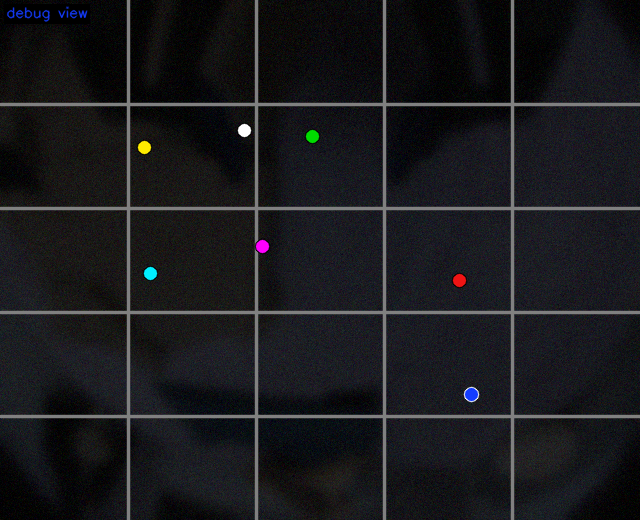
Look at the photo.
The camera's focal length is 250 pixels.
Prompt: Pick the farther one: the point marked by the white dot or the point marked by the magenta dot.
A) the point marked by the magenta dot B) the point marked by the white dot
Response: A

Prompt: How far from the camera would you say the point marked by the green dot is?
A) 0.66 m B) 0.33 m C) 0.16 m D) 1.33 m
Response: C

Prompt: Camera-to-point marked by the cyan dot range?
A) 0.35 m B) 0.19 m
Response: B

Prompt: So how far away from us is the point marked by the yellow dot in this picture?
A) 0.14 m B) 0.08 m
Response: A

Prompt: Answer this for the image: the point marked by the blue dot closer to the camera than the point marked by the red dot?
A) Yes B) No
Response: B

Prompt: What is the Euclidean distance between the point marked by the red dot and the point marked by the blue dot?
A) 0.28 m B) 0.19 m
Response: A

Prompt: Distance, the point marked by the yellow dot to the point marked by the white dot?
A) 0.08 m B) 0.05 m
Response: A

